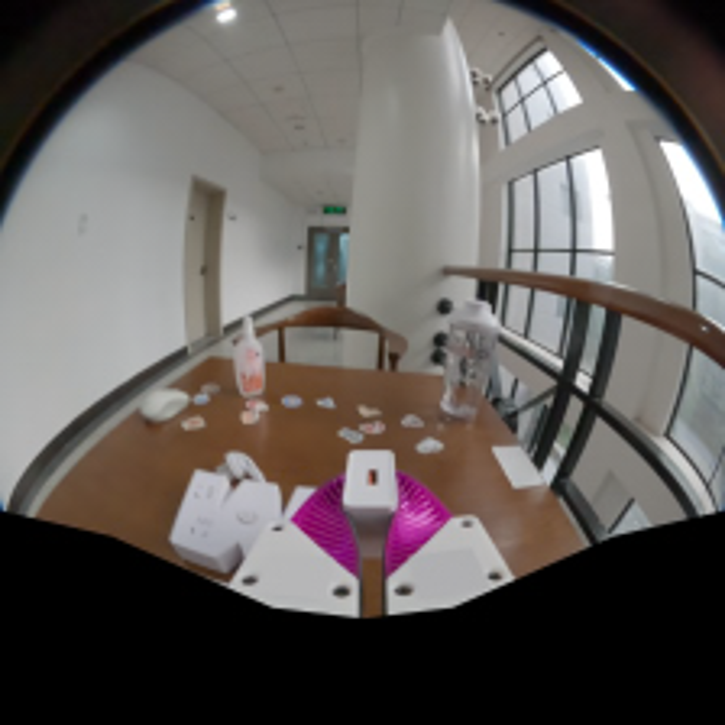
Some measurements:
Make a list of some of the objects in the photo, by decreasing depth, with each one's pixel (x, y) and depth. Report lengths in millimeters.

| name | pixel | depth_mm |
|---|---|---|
| wooden chair | [338, 318] | 1184 |
| small sticker | [351, 435] | 426 |
| clear plastic water bottle | [470, 338] | 426 |
| small sticker | [428, 445] | 412 |
| white computer mouse | [160, 406] | 381 |
| white paper card | [519, 470] | 346 |

